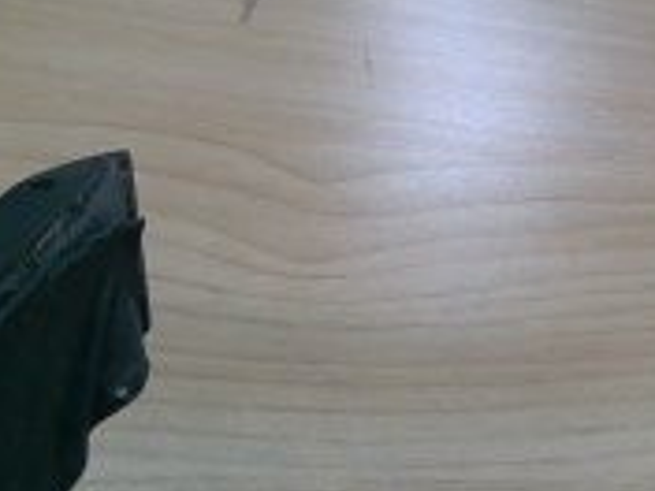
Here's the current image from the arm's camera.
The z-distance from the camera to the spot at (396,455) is 143 millimetres.
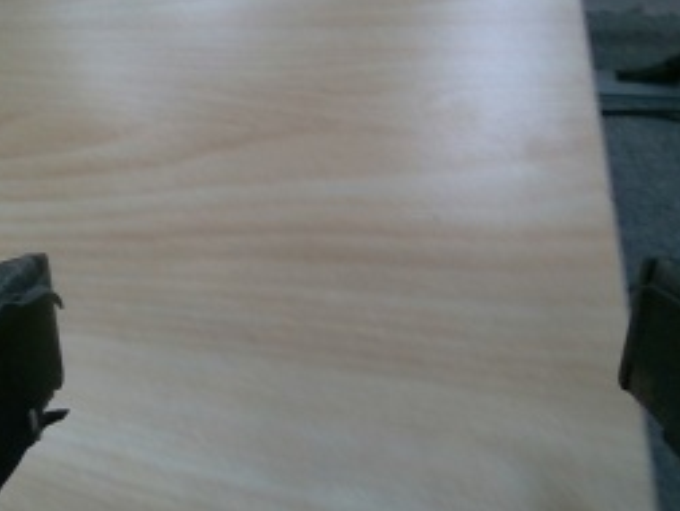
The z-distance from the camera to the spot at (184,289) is 149 millimetres.
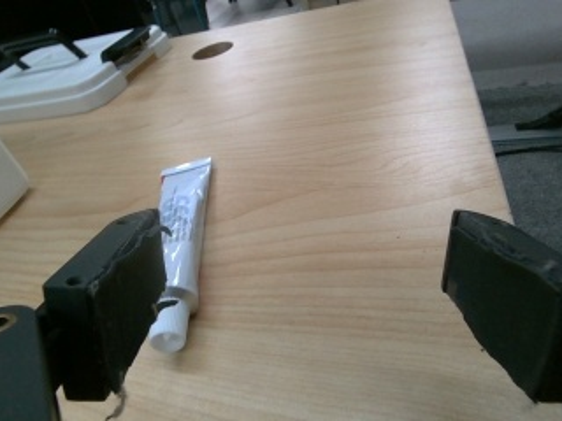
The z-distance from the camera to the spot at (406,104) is 248 millimetres.
